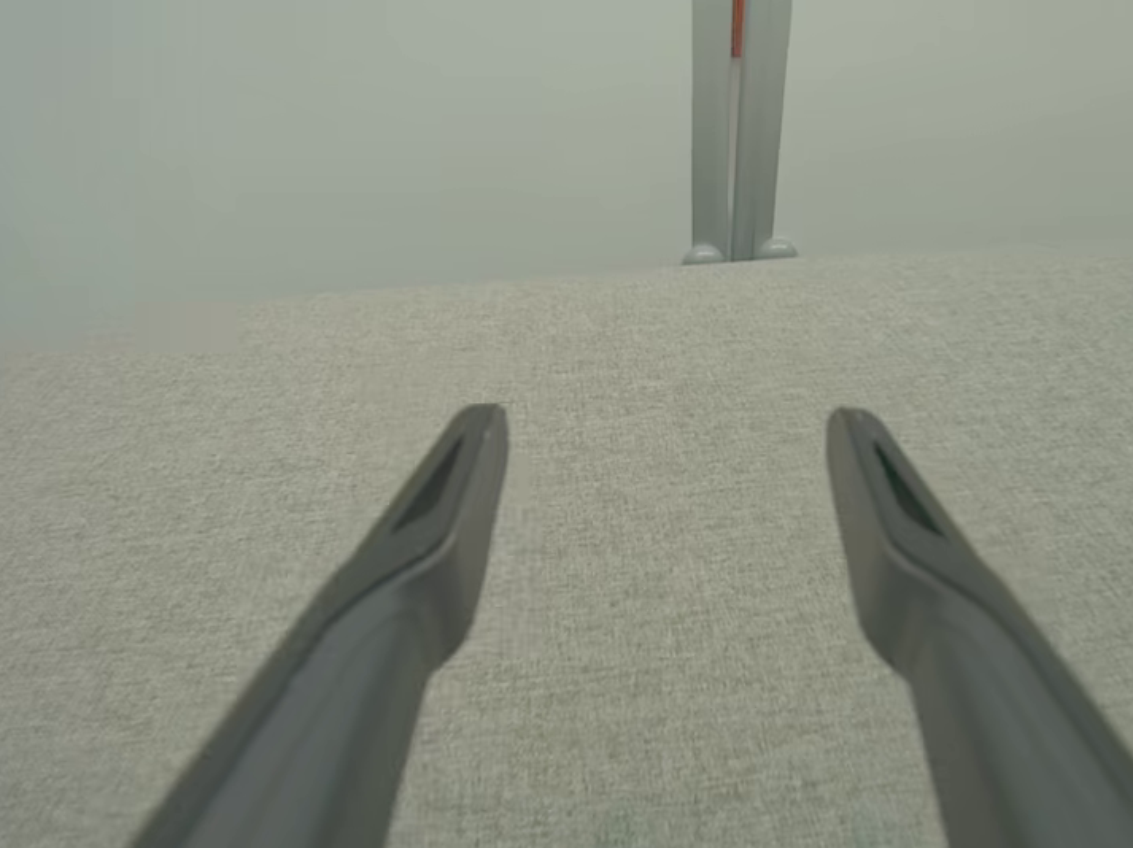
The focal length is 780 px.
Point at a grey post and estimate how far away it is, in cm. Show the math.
Pixel: (758, 53)
Edge pixels: (692, 53), (787, 54)
Span in the image = √((787 − 692)² + (54 − 53)²) = 95 px
True span ≈ 7.8 cm
Distance = focal length × true span / span in the image = 780 × 7.8 / 95 = 64.0 cm
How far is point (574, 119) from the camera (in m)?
0.630
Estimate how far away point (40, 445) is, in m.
0.272
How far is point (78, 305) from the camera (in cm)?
65.4
